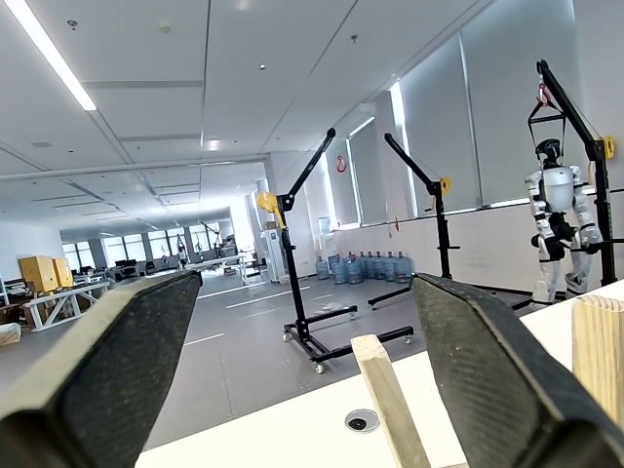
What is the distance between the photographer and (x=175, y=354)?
0.085 meters

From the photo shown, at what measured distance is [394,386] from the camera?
0.606 ft

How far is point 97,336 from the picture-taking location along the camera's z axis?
5.9 cm

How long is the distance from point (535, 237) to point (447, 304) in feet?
7.514

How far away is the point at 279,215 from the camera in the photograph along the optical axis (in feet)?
7.375

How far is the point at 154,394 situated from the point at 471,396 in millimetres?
76

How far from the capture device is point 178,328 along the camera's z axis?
8.5 centimetres

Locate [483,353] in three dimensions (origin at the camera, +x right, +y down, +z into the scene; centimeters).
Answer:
(3.7, 2.1, 6.4)

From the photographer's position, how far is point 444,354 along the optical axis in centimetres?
7.9

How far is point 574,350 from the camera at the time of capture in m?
0.230

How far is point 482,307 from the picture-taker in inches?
2.58

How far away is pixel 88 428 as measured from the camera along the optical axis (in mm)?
56

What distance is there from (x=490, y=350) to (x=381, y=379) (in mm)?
137

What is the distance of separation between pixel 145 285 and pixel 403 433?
0.179 meters

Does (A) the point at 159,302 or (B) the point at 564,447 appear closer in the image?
(B) the point at 564,447

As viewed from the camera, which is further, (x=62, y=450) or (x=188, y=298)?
(x=188, y=298)

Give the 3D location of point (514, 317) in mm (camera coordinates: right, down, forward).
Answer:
(44, 14, 65)

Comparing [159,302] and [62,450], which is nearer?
[62,450]

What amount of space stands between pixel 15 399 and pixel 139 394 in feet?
0.083

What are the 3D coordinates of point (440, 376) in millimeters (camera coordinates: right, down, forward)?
(36, 34, 82)
